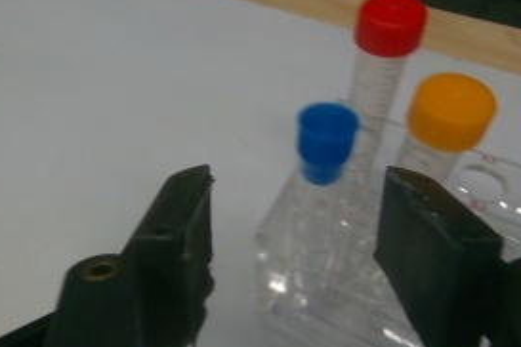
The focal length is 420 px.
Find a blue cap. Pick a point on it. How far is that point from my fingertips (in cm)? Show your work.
Where the fingertips would meet: at (287, 208), depth ≈ 11.2 cm
Blue cap: at (327, 119), depth ≈ 11.3 cm
Ahead = object depth − fingertip depth = 11.3 − 11.2 = 0.1 cm
Right of the fingertips ≈ 1.1 cm
Down from the fingertips ≈ -2.4 cm
Total distance = √(ahead² + right² + down²) = √(0.1² + 1.1² + (-2.4)²) = 2.6 cm
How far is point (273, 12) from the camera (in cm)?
35.1
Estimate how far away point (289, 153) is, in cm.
25.6
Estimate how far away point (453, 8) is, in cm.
144.0
